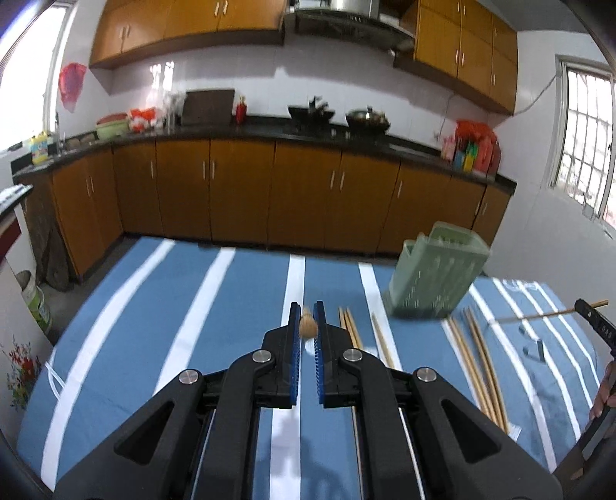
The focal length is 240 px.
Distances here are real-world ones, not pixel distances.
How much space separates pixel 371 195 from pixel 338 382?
1.461 m

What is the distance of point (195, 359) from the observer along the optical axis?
0.775 feet

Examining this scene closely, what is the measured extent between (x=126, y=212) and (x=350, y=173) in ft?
5.146

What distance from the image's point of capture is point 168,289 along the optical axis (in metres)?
0.322

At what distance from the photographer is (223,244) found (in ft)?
5.093

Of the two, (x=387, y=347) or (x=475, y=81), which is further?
(x=475, y=81)

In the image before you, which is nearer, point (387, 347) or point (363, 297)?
point (387, 347)

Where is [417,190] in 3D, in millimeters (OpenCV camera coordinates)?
(728, -387, 1415)

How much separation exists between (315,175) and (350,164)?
0.218 meters

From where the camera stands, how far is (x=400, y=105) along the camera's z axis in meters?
1.591

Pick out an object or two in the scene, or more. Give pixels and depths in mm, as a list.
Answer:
- worktop [246,308]: 323 mm
- chopstick [308,328]: 280 mm
- green perforated utensil holder [435,281]: 307 mm

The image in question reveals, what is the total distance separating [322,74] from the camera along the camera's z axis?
4.774 feet

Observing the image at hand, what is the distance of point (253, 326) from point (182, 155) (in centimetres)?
129.7

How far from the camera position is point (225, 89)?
56.21 inches

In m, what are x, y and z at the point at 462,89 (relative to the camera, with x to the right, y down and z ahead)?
(1.292, -1.334, 1.315)

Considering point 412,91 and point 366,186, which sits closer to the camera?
point 366,186

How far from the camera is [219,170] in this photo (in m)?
1.271

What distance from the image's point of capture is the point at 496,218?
1.543m
